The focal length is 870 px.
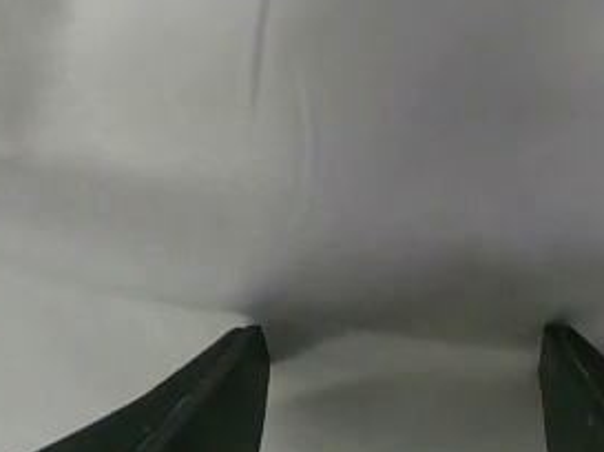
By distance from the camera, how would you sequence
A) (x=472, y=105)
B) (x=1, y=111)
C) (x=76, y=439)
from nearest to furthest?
1. (x=76, y=439)
2. (x=472, y=105)
3. (x=1, y=111)

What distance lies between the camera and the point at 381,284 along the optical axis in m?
0.14

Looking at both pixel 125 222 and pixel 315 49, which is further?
pixel 125 222

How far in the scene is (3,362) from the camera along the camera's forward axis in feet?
0.58

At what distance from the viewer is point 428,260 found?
0.14m

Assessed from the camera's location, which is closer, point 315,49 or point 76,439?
point 76,439

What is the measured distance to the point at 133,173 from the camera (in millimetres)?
150

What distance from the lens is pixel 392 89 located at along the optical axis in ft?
0.43

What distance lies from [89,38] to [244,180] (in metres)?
0.03

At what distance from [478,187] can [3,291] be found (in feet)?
0.30

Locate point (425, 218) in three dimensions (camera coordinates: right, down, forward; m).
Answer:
(0.020, -0.001, 0.137)

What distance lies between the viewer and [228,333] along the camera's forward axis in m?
0.14

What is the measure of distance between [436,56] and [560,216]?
3.1 cm

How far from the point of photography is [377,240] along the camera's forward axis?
140 mm

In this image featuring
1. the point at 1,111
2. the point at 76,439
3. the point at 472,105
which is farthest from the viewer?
the point at 1,111

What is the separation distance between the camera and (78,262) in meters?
0.16

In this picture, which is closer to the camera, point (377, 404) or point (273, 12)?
point (273, 12)

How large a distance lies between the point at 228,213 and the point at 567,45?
6.1 cm

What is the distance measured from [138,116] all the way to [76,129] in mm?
12

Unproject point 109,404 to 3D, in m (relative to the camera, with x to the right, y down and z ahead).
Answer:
(-0.037, 0.035, 0.175)

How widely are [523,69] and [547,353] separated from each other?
1.89 inches

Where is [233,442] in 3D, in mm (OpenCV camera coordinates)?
(-10, 31, 128)

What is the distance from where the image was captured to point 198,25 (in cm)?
13.5
